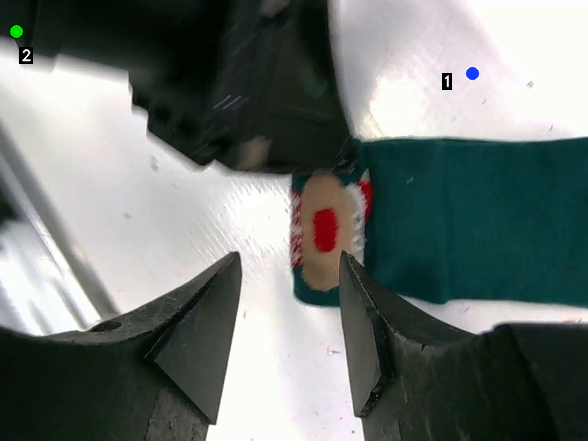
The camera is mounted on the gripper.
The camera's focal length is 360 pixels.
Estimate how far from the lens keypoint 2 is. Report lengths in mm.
80
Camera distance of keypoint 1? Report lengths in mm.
191
